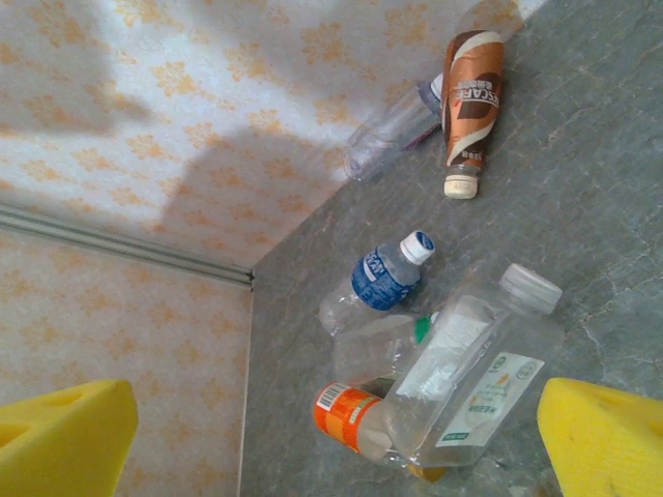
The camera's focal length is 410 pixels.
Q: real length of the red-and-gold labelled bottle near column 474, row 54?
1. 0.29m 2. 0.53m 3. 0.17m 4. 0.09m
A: 3. 0.17m
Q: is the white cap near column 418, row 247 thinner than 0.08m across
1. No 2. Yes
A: 2. Yes
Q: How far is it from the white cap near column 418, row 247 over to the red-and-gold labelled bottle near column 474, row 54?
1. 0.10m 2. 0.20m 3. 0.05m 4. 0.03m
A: 2. 0.20m
